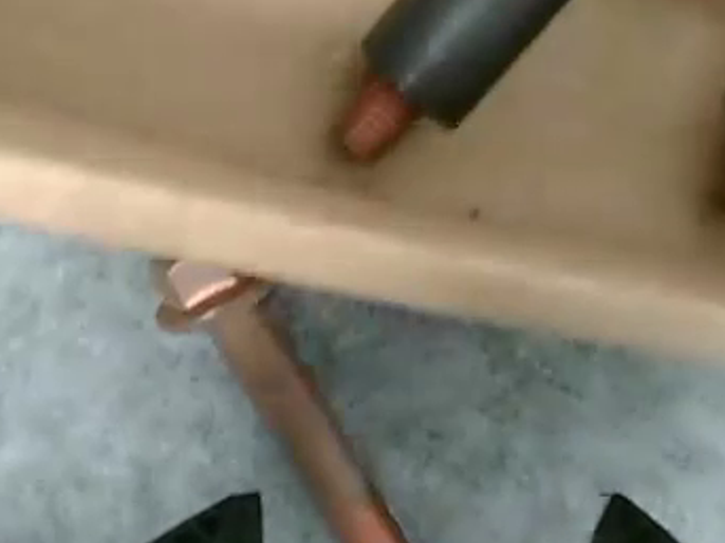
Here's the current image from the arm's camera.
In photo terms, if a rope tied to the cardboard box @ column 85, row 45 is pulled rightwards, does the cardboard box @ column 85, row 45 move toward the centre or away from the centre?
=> toward the centre
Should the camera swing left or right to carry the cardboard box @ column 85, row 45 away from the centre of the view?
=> right
